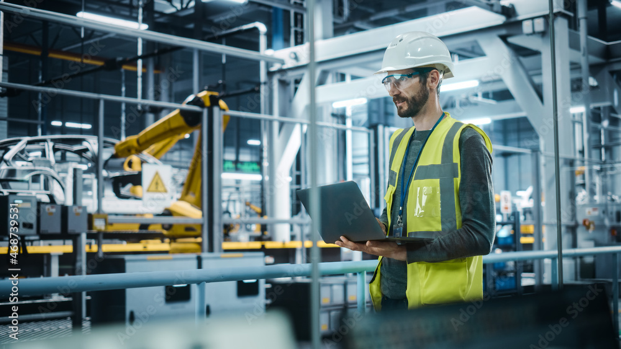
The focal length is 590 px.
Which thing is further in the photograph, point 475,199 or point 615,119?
point 615,119

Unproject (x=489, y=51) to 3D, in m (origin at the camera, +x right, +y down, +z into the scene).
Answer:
(2.42, -1.67, 7.97)

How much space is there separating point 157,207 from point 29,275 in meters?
1.77

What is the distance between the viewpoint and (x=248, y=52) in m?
8.51

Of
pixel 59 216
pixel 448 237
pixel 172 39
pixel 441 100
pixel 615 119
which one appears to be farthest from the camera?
pixel 615 119

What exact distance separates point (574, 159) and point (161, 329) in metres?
7.54

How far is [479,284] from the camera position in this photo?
1.93 m

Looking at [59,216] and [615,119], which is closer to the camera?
[59,216]

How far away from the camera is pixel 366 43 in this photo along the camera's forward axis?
884cm

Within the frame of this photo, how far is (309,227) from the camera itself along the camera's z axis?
9703 mm

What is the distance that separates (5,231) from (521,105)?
643cm

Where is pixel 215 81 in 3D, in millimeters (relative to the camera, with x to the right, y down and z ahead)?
(-3320, -3265, 20703)

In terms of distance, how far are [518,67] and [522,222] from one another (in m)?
4.51

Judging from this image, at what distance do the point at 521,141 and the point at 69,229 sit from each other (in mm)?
24348

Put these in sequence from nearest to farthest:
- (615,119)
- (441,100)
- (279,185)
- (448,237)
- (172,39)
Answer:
(448,237), (172,39), (279,185), (441,100), (615,119)

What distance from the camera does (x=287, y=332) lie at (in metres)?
2.24

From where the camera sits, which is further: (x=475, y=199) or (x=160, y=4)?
(x=160, y=4)

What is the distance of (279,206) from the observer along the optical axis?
9.98 m

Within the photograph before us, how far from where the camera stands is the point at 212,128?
677 centimetres

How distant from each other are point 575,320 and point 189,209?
605 cm

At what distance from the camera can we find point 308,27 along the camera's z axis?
142cm

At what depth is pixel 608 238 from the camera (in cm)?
898

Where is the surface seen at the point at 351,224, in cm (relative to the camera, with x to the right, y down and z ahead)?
(12, 15, 177)
